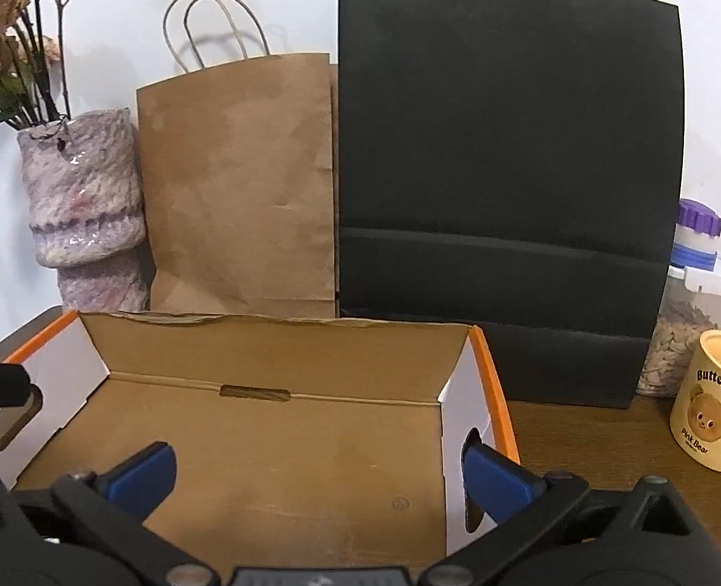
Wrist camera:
Query: Is point x=105, y=273 nearer the camera than point x=8, y=514, or is it the reverse?
Result: Point x=8, y=514.
Query: Does point x=416, y=70 fall at a range of less than 18 cm from the camera?
Result: No.
Query: Please report the distance between the lens and point x=270, y=418.
Result: Around 31 cm.
Query: Let me know whether point x=442, y=147 is farther from the camera than 60 cm.
Result: No.
Query: Determine whether point x=577, y=88 is located at a distance greater than 60 cm from the camera.
Result: No.
Query: Please tell me the depth of point x=676, y=472 as seen from the camera.
Result: Around 25 cm.
